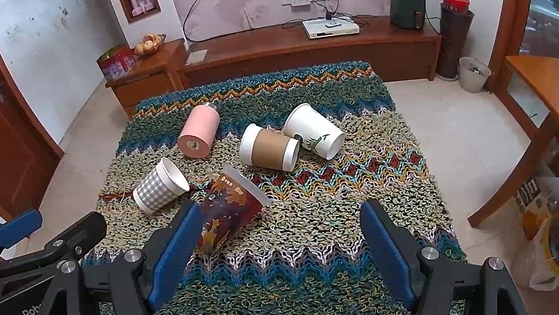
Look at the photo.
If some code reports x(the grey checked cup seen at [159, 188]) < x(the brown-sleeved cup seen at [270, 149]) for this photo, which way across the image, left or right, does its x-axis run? right
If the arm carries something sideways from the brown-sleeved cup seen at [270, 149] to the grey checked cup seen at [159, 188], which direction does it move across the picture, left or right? left
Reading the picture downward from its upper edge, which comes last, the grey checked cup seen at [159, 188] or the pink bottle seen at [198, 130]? the grey checked cup
